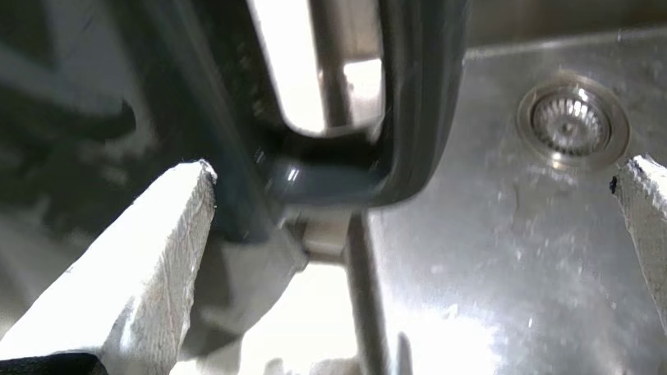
As far as I can tell, the point at (227, 166) is 16.1 centimetres from the camera.
In this image, the depth of the point at (627, 83) is roughly 54.6 centimetres.
Along the camera's viewing axis, the point at (617, 235) is 47.7 centimetres out.
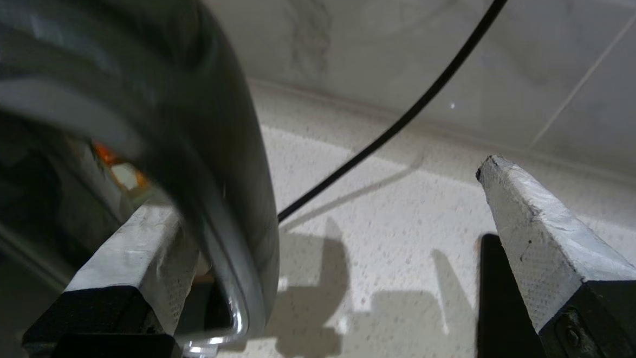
As far as I can tell, the point at (349, 351) is 24.5 centimetres from the camera.
In this image, the depth of the point at (286, 339) is roughly 24.6 centimetres.
Along the camera's viewing axis, the point at (624, 133) is 28.1 centimetres out.
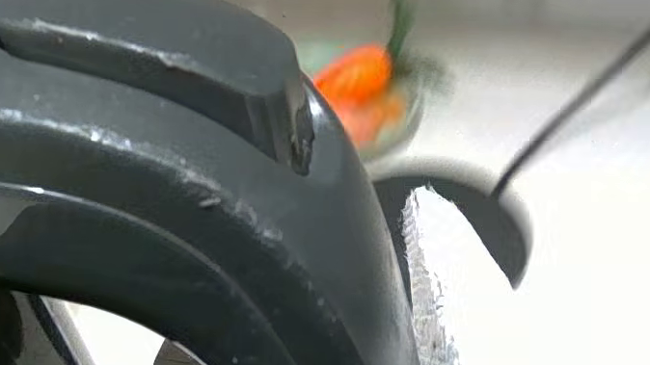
As far as I can tell, the point at (393, 91) is 59.7 centimetres from the camera.
In this image, the depth of the point at (542, 41) is roughly 58.1 centimetres.
Along the camera's viewing axis, the point at (401, 68) is 63.4 centimetres out.
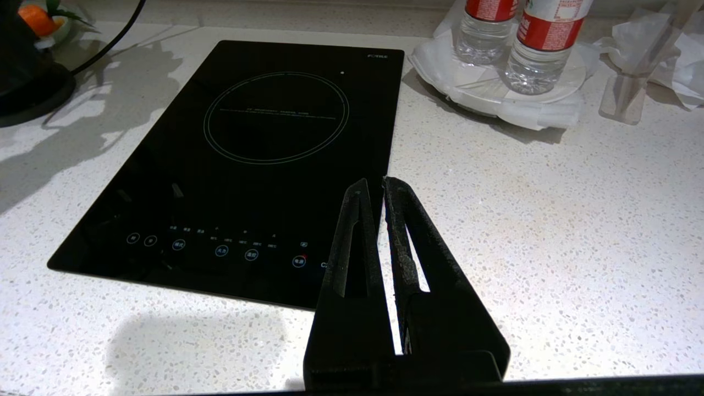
As far as I can tell, the point at (375, 83) is 49.3 centimetres from the camera.
In this image, the depth of the point at (436, 52) is roughly 46.9 centimetres.
Along the camera's viewing axis, the point at (463, 17) is 44.8 centimetres out.
